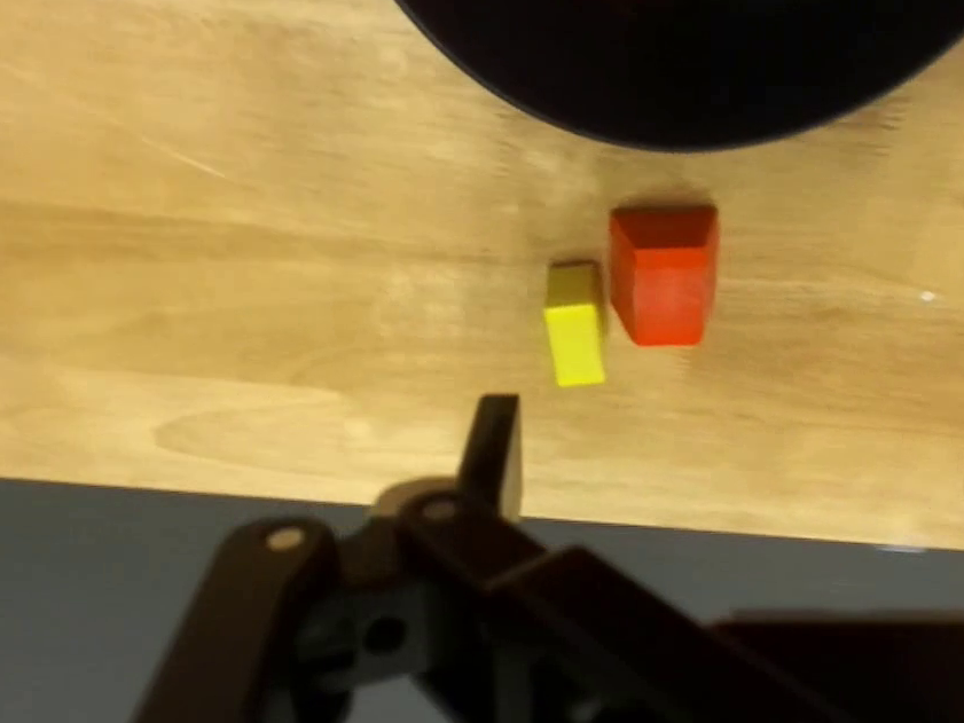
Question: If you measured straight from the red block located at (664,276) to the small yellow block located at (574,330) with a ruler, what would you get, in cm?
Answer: 3.9 cm

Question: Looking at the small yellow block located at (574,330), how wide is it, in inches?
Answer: 0.8 in

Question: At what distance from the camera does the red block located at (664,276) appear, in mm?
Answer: 284 mm

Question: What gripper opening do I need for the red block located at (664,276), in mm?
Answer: 39 mm

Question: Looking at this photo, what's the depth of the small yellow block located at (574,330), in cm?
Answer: 30.1 cm

